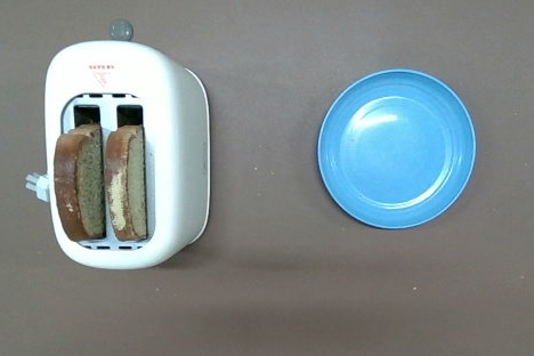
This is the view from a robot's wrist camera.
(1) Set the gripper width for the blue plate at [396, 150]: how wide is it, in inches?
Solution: 7.7 inches
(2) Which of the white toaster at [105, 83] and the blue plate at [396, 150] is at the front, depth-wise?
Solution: The white toaster
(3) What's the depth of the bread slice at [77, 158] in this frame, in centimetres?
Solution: 37.3 centimetres
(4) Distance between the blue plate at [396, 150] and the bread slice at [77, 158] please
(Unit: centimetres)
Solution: 37.3 centimetres
